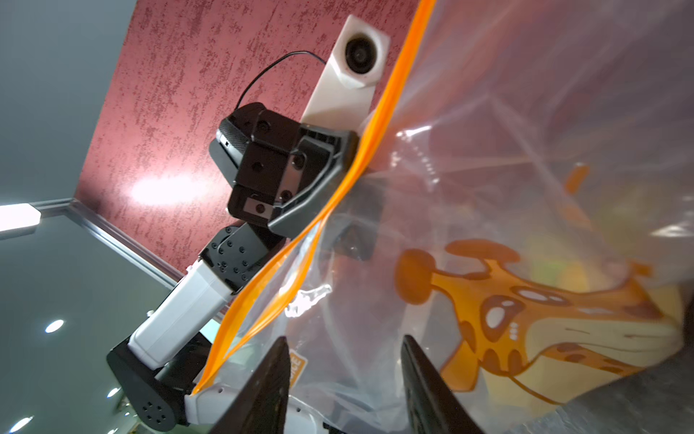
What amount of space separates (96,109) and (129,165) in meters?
0.165

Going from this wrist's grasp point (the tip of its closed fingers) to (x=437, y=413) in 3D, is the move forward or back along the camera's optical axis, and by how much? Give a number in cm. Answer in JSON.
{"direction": "back", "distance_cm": 3.5}

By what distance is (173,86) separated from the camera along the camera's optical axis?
0.590m

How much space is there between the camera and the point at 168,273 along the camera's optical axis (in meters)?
0.682

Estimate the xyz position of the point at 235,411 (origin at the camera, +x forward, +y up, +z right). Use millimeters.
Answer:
(63, -48, -28)

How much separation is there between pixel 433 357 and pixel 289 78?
1.906ft

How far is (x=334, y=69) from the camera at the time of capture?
0.540 ft

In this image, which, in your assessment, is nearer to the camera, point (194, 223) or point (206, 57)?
point (206, 57)

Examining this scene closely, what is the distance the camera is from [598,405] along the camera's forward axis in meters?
0.214

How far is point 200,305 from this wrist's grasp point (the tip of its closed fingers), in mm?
246

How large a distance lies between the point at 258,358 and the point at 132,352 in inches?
10.60

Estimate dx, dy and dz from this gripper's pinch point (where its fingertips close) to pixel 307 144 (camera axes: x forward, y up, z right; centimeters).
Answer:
(4.3, 8.7, -2.1)

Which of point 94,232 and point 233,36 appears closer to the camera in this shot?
point 233,36

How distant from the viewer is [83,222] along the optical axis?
0.672 meters

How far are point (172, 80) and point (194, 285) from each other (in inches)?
21.63

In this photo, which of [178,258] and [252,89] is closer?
[252,89]

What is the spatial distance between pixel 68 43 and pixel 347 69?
0.791 metres

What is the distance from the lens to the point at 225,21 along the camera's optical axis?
0.547 meters

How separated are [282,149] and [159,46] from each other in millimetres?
665

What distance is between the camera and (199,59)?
57.0 cm

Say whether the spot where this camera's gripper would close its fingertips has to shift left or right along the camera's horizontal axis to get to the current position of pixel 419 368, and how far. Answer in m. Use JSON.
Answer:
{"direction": "right", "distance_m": 0.023}

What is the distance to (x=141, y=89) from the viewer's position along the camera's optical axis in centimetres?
60.1

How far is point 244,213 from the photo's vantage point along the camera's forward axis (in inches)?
6.26

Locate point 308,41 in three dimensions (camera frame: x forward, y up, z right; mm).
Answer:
(535, 352, -75)

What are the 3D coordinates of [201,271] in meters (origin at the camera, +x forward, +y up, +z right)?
(0.260, -0.058, -0.151)
